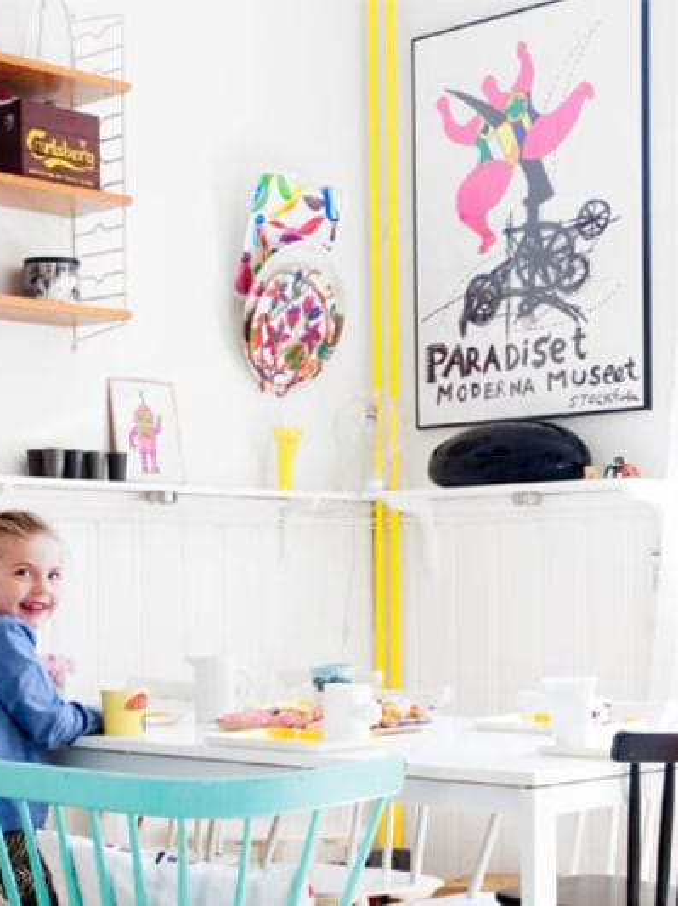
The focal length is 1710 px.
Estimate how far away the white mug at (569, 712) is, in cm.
267.6
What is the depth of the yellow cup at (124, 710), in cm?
291.6
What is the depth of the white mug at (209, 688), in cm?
314.6
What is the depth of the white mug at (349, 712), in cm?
268.9
